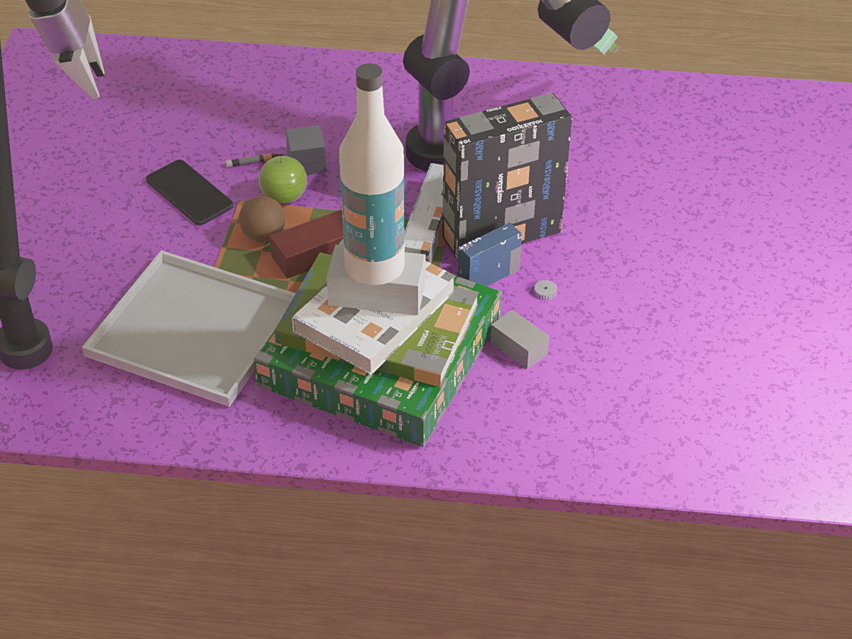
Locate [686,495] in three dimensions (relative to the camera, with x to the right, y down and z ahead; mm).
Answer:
(324, 218, 1830)

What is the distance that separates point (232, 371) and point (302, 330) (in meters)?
0.13

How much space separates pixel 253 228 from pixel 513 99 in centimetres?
53.2

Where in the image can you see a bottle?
(372,187)

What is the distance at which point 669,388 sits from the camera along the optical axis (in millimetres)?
1953

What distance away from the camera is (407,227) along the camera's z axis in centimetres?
210.9

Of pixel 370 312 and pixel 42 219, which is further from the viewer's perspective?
pixel 42 219

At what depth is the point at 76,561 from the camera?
2.69 meters

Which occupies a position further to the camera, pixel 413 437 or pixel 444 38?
pixel 444 38

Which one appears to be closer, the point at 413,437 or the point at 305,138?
the point at 413,437

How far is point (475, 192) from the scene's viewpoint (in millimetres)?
2029

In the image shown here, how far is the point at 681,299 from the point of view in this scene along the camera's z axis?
6.786ft

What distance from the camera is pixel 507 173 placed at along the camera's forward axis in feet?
6.66

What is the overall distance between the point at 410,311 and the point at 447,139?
0.27 meters

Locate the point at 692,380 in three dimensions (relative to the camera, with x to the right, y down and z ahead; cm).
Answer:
(35.5, 8.2, 196.2)

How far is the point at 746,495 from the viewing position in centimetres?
183.0

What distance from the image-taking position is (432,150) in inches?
88.15

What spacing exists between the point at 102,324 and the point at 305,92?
59.6 cm
